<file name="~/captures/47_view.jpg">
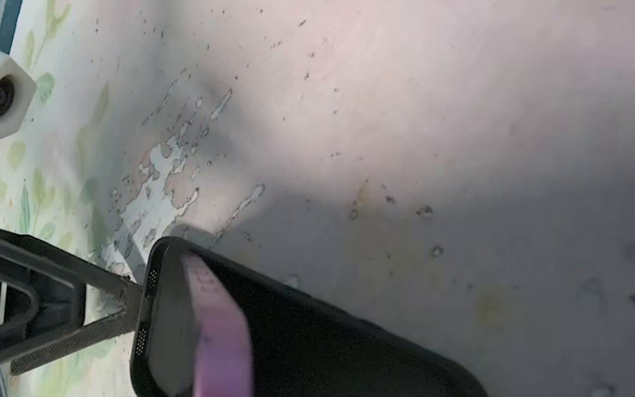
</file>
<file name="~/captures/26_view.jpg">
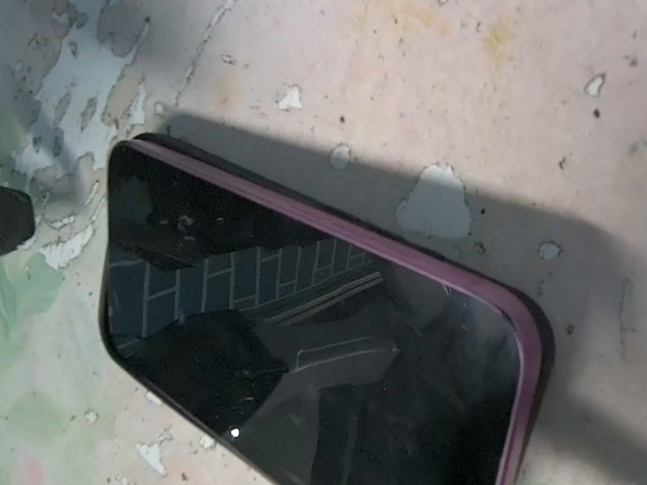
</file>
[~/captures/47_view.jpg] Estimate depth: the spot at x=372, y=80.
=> 15.9 centimeters
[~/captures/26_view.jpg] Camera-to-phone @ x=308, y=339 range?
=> 13.8 centimeters
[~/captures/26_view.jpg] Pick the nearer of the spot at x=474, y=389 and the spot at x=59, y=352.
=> The spot at x=474, y=389
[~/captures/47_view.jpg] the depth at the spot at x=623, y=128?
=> 12.2 centimeters
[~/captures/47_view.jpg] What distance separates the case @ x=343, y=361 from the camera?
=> 14.5 centimeters
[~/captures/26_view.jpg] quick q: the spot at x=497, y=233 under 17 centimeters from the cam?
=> Yes
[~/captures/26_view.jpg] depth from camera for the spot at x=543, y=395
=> 11.4 centimeters
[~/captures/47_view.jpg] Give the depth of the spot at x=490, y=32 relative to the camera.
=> 14.0 centimeters
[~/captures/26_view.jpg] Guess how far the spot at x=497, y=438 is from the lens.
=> 10.4 centimeters
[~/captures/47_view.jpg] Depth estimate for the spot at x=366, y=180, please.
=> 15.6 centimeters
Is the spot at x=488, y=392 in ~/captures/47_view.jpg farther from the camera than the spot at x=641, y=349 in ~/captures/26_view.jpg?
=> Yes
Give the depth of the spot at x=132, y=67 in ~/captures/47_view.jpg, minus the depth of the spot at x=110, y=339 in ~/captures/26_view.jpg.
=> 6.1 centimeters
